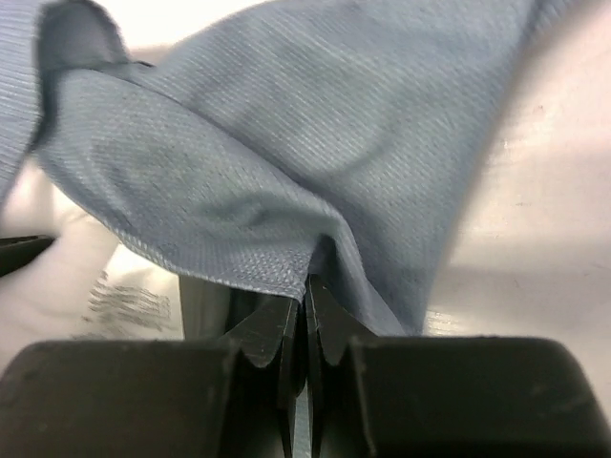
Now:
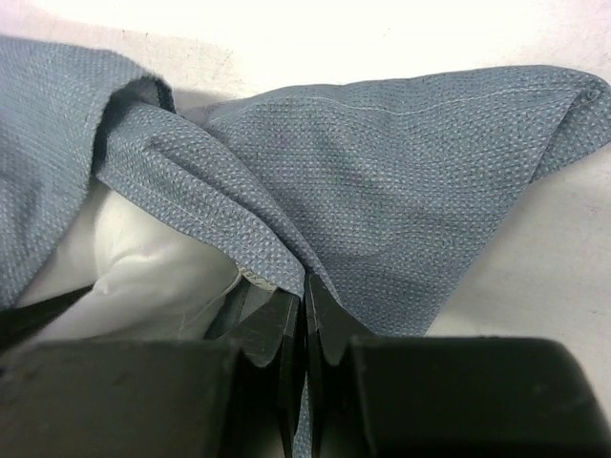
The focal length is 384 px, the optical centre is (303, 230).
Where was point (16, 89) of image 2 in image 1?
out of view
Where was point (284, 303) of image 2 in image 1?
on the gripper
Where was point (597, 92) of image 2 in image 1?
out of view
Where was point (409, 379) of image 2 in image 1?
on the gripper
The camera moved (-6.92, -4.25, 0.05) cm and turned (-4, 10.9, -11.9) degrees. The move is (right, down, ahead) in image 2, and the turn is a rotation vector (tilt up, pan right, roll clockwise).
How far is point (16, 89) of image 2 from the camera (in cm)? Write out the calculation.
In image 1: out of view, so can't triangulate
Depth by eye ≈ 15.3 cm
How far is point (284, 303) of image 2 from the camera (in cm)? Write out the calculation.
In image 1: it moves with the camera, so can't triangulate
Depth by eye ≈ 10.9 cm
